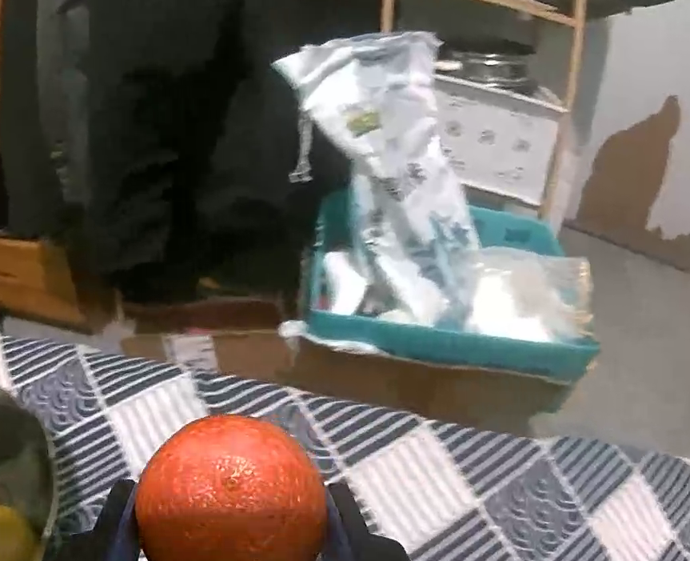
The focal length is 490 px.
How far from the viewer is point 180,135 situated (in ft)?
1.859

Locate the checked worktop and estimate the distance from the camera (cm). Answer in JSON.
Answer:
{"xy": [528, 518], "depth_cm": 33.2}

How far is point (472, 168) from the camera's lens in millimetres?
733

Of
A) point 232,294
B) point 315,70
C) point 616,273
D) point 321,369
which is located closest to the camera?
point 315,70

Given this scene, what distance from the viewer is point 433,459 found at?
353mm

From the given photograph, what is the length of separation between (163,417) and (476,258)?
390mm

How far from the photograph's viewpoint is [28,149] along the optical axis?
1.860 feet

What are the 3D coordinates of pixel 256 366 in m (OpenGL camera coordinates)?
(-0.138, -0.134, -0.752)

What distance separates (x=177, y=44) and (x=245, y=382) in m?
0.374

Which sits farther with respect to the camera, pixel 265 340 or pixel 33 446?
pixel 265 340

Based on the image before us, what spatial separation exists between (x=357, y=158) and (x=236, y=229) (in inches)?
9.42

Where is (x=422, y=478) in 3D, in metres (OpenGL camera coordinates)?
(0.063, -0.142, -0.345)

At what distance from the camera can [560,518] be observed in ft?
1.087

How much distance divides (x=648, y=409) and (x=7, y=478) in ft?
3.947

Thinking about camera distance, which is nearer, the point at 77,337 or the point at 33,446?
the point at 33,446

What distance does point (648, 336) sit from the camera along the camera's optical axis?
1195 mm

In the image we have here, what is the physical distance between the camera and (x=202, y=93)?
54.3 centimetres

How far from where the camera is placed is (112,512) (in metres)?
0.087

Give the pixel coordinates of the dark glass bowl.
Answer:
(25, 447)
